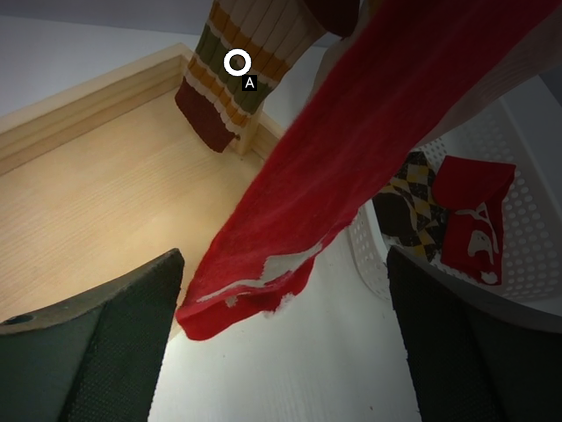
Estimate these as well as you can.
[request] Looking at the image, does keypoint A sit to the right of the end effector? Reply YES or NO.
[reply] NO
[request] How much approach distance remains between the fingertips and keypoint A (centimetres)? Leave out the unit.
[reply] 17.2
